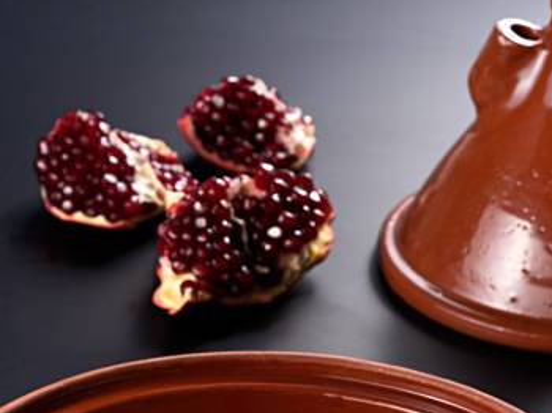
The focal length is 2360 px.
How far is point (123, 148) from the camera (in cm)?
102.2
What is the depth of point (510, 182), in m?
0.922
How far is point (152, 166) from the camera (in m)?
1.043
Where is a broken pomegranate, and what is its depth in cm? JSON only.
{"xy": [242, 238], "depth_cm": 95.1}
